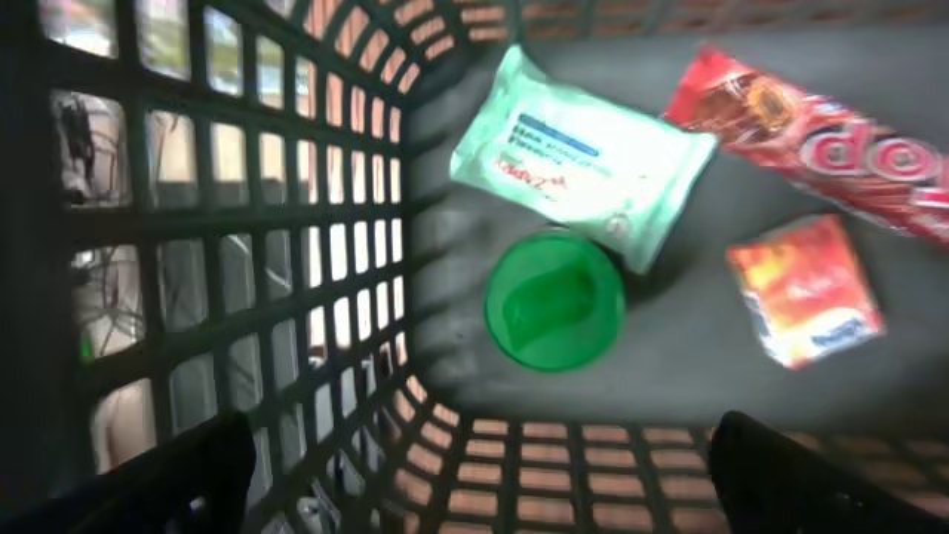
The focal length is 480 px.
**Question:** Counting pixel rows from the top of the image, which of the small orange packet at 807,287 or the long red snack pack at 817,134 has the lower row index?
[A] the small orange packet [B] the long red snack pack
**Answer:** [B] the long red snack pack

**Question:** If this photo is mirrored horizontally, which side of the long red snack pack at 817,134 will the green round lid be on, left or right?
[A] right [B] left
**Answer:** [A] right

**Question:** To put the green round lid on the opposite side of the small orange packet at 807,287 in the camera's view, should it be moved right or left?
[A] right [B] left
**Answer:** [A] right

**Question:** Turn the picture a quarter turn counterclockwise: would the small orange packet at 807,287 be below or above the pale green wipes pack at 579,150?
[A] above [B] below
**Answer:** [A] above

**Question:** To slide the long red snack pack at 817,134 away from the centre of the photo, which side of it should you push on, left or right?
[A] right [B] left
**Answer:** [B] left

